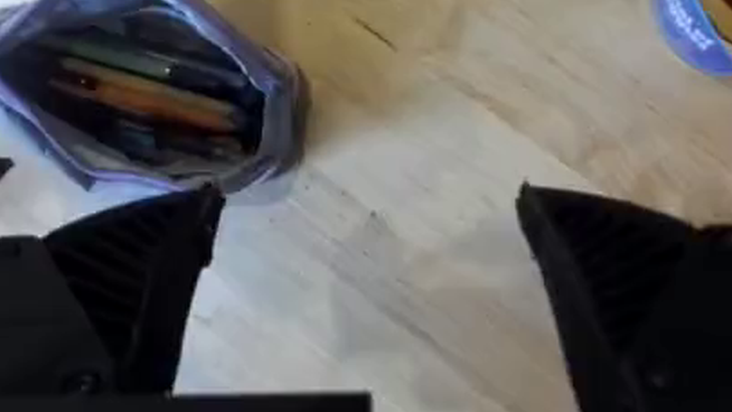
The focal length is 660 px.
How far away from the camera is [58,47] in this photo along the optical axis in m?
0.382

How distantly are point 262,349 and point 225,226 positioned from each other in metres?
0.080

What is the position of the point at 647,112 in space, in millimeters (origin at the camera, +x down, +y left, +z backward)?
(-55, -167, -388)

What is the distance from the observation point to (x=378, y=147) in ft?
1.346

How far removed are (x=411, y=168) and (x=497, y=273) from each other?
0.081m

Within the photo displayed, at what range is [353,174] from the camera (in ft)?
1.352

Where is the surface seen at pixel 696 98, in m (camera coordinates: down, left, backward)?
(-0.063, -0.194, -0.385)

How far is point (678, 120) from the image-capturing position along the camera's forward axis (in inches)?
15.19

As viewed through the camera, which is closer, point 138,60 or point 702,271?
point 702,271

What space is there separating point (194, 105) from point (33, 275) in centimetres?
26.9

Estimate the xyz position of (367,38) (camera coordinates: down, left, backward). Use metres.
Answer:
(-0.106, -0.001, -0.412)

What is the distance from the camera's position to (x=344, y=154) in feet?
1.356

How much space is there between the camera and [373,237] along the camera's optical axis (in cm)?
41.0

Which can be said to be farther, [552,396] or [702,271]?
[552,396]

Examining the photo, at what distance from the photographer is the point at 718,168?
0.382 meters

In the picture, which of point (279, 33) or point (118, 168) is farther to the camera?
point (279, 33)

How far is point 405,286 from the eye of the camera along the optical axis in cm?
40.6

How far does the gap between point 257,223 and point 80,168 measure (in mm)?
112

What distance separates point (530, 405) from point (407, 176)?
0.152 metres

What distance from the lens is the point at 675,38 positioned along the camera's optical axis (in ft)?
1.199

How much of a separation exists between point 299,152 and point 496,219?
12.9cm

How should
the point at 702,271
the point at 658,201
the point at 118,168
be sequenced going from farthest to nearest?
the point at 658,201
the point at 118,168
the point at 702,271

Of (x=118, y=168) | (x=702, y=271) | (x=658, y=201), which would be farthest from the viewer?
(x=658, y=201)
